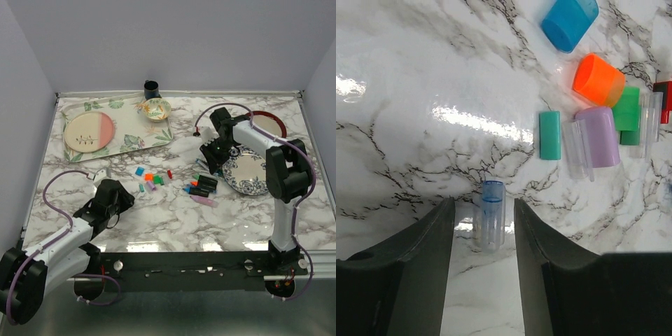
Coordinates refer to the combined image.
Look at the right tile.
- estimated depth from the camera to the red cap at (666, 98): 9 inches.
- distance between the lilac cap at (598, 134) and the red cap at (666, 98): 3 inches.
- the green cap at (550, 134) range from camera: 7 inches.
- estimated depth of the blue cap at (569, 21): 6 inches.
